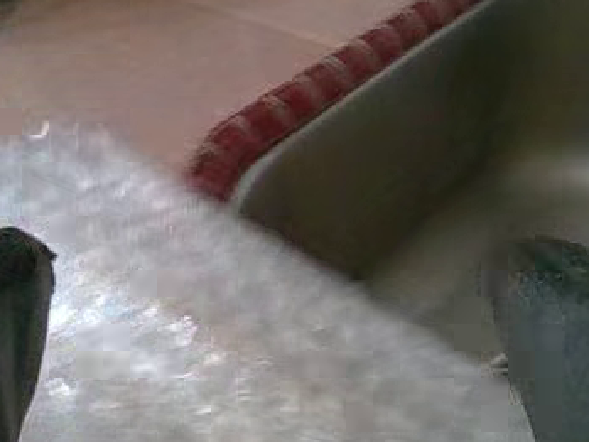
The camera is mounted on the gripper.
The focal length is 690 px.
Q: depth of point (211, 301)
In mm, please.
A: 165 millimetres from the camera.
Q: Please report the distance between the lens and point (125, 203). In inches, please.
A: It's roughly 7.7 inches from the lens.
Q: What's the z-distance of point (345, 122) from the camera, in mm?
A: It's 317 millimetres away.
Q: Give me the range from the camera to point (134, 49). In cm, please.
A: 35.4 centimetres from the camera.
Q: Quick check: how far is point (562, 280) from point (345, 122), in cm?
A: ~23.6 centimetres
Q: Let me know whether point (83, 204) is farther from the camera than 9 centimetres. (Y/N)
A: Y
